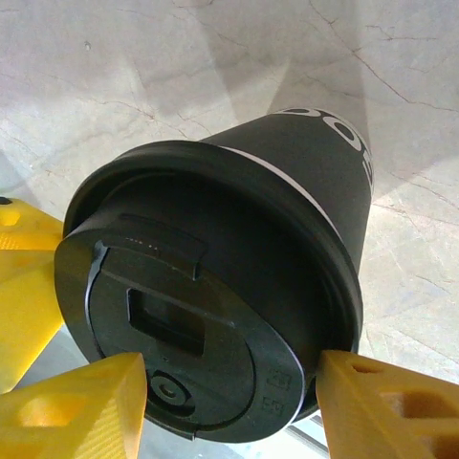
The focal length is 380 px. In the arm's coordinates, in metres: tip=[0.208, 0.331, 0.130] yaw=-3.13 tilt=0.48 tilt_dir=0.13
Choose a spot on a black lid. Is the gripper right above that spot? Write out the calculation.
Black lid: at (210, 316)
Going straight down, the gripper lands at: (231, 372)
Gap right in the image ≈ -0.002 m
Gap up in the image ≈ 0.022 m
Image right, in the arm's axes = (cos(yaw), sin(yaw)) = (cos(-3.13), sin(-3.13)) = (-1.000, -0.012)
Image up, in the arm's axes = (-sin(yaw), cos(yaw)) = (0.012, -1.000)
Move = gap right · image right + gap up · image up = -0.002 · (-1.000, -0.012) + 0.022 · (0.012, -1.000) = (0.002, -0.022) m
Goal = tip + move = (0.208, 0.331) + (0.002, -0.022) = (0.210, 0.309) m
Length of the move = √(0.002² + (-0.022)²) = 0.022 m
Lined up (within 0.02 m)? 0.022 ≥ 0.02, so no
